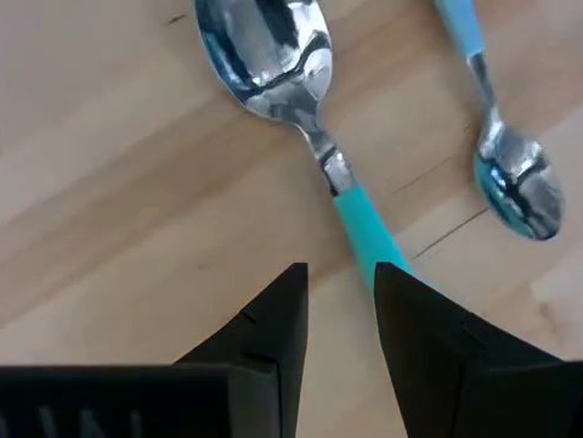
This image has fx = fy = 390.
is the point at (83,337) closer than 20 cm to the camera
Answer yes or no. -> yes
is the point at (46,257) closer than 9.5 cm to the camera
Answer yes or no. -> no
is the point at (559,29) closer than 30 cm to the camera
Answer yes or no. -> yes
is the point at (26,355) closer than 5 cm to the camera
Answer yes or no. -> no
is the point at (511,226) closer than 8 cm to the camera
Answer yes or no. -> no
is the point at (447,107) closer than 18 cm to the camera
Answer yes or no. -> yes
